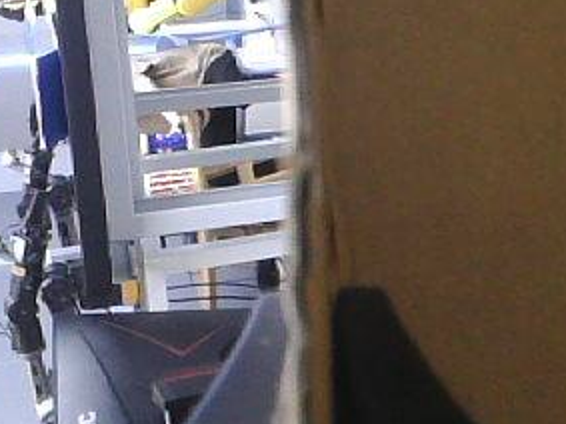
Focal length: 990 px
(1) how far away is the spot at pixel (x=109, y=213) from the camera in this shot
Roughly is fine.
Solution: About 211 centimetres
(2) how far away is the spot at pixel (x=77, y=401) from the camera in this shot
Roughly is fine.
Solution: About 187 centimetres
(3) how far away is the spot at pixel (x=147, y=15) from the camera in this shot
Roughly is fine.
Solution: About 471 centimetres
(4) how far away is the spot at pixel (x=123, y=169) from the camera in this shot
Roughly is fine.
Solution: About 211 centimetres
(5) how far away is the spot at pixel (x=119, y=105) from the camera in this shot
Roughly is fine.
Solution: About 206 centimetres
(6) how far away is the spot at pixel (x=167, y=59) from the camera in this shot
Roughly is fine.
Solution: About 478 centimetres
